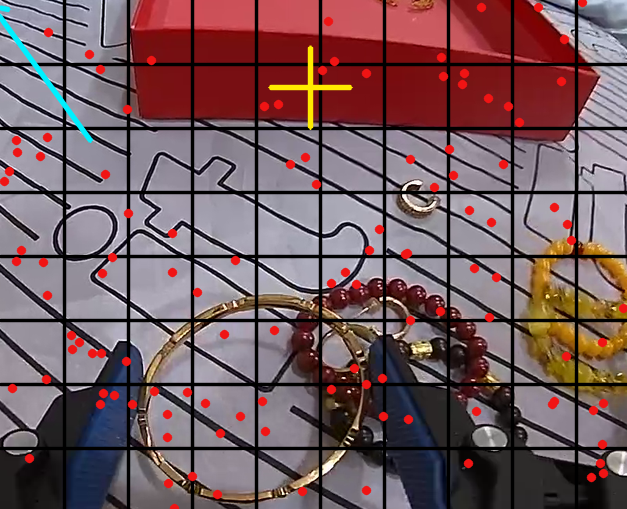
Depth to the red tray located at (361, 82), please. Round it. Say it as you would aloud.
Twenty-one centimetres.
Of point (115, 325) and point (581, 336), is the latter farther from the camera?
Yes.
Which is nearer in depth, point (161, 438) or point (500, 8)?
Point (161, 438).
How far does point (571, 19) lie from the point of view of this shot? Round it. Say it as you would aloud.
Forty-two centimetres.
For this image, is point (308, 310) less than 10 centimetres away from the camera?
No.
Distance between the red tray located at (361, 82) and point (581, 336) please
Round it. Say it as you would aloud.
Fifteen centimetres.
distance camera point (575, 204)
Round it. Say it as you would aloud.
Twenty-three centimetres.
